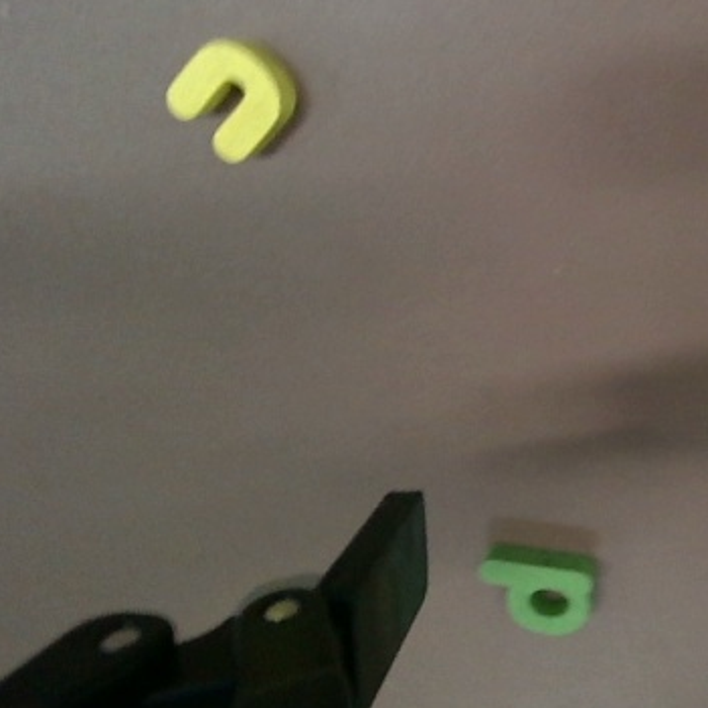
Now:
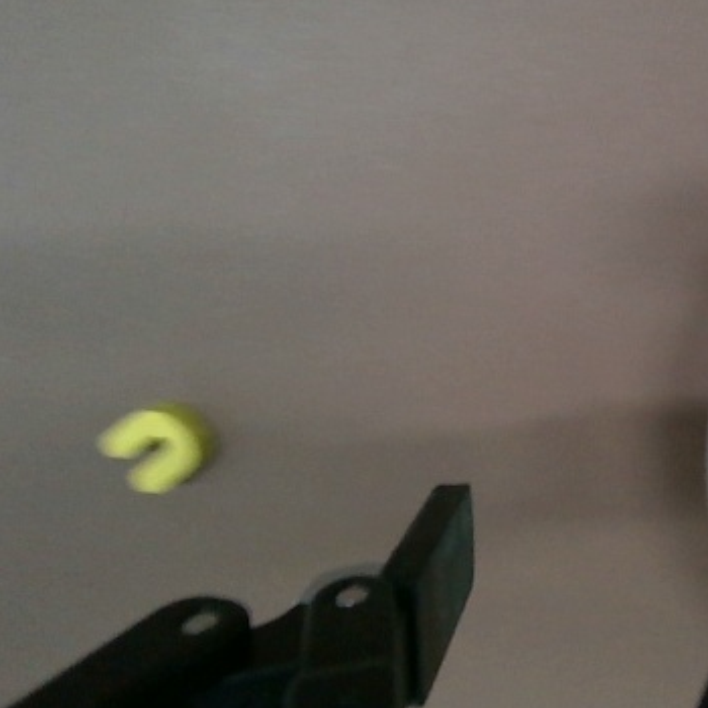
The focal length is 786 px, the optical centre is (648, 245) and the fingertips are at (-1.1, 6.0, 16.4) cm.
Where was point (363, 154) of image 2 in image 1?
out of view
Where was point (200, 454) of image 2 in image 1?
[286, 104]
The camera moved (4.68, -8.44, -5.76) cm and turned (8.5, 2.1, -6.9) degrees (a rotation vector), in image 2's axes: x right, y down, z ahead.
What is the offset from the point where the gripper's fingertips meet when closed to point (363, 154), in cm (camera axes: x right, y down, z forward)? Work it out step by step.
Same point in image 1: out of view, so can't triangulate
Estimated depth ≈ 23.1 cm
Right of the camera = (x - centre x) × depth / focal length = (363 - 648) × 23.1 / 786 = -8.4 cm
Down from the camera = (y - centre y) × depth / focal length = (154 - 245) × 23.1 / 786 = -2.7 cm
From the fingertips = (right, down, depth) - fingertips = (-8.4, -2.7, 23.1) - (-1.1, 6.0, 16.4) = (-7.3, -8.7, 6.7) cm
If I closed now, would that point be between the fingertips? no
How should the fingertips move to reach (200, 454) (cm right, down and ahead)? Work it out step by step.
Same point in image 1: (286, 104)
Lens distortion: small
Corrected for the turn = (286, 104) rotated by (-8.5, -2.1, 6.9) degrees = (271, 177)
Parallax in y = 177 - 454 = -277 px
Pixels from centre = 177 - 245 = -68 px
Depth = (focal length × move down - pixels from centre × move ahead) / parallax = (786 × (-8.44) - (-68) × (-5.76)) / (-277) = (-6633.84 - 391.68) / (-277) = -7025.52 / (-277) = 25.4 cm
Right of the camera ≈ -14.7 cm
Down from the camera ≈ 6.8 cm
From the fingertips = (right, down, depth) - fingertips = (-14.7, 6.8, 25.4) - (-1.1, 6.0, 16.4) = (-13.6, 0.8, 9.0) cm
If I closed now, would that point be between the fingertips? no
